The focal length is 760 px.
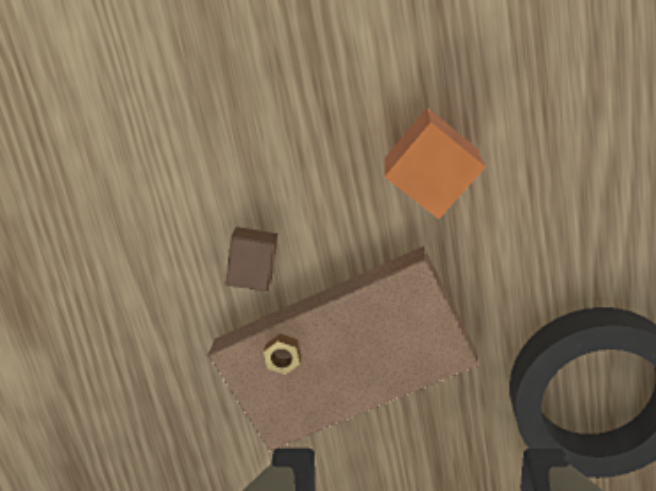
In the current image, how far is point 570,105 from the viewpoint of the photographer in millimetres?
408

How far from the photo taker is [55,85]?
426 millimetres

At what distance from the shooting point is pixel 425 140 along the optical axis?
0.38 meters

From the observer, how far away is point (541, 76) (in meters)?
0.40

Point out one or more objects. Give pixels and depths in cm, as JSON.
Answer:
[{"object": "box", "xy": [347, 350], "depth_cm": 45.1}, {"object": "block", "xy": [434, 163], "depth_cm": 38.8}, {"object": "nut", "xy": [282, 362], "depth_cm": 45.1}]

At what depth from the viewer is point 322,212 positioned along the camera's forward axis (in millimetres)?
442

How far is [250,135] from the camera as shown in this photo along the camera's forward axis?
1.404ft

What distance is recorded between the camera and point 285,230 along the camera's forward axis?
1.470ft

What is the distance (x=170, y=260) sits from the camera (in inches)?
18.13
